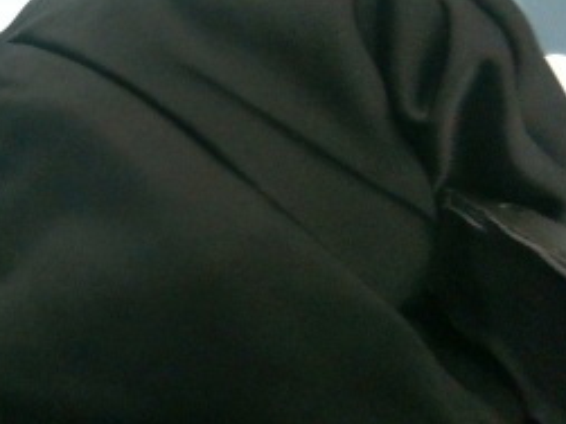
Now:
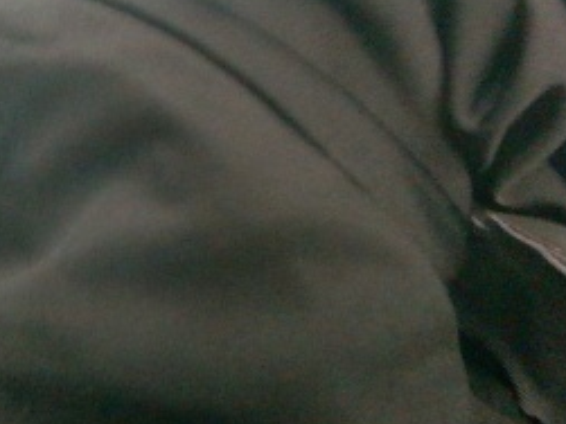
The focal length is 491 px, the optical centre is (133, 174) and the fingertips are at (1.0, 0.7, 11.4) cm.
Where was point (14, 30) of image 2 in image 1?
[0, 79]
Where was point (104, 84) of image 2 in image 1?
[71, 123]
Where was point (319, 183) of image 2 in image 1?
[250, 215]
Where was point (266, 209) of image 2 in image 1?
[207, 241]
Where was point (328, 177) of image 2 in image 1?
[258, 208]
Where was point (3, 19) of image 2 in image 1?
out of view
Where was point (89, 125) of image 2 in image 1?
[58, 152]
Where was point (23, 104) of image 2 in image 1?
[6, 135]
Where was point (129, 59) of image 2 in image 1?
[88, 103]
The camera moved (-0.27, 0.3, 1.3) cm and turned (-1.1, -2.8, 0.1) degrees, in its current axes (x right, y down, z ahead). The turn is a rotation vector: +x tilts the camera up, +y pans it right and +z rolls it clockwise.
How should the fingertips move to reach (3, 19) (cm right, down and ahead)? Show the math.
Same point in image 1: out of view, so can't triangulate
Estimated depth ≈ 12.3 cm
Right of the camera = (x − centre x) × depth / focal length = (3 − 133) × 12.3 / 491 = -3.3 cm
Down from the camera = (y − centre y) × depth / focal length = (19 − 174) × 12.3 / 491 = -3.9 cm
From the fingertips = (right, down, depth) − fingertips = (-3.3, -3.9, 12.3) − (1.0, 0.7, 11.4) = (-4.3, -4.6, 0.9) cm
Between the fingers? no
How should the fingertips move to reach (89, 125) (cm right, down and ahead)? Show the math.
Same point in image 1: (58, 152)
Lens distortion: small
With the camera's turn undone = (58, 152) rotated by (1.1, 2.8, -0.1) degrees = (82, 143)
Disparity in y = 143 − 125 = 18 px
Pixels from centre = 143 − 174 = -31 px
Depth = (focal length × move down − pixels from centre × move ahead) / disparity = (491 × 0.3 − (-31) × 1.3) / 18 = (147.3 − (-40.3)) / 18 = 187.6 / 18 = 10.4 cm
Right of the camera = (x − centre x) × depth / focal length = (89 − 133) × 10.4 / 491 = -0.9 cm
Down from the camera = (y − centre y) × depth / focal length = (125 − 174) × 10.4 / 491 = -1.0 cm
From the fingertips = (right, down, depth) − fingertips = (-0.9, -1.0, 10.4) − (1.0, 0.7, 11.4) = (-1.9, -1.7, -1.0) cm
Between the fingers? no
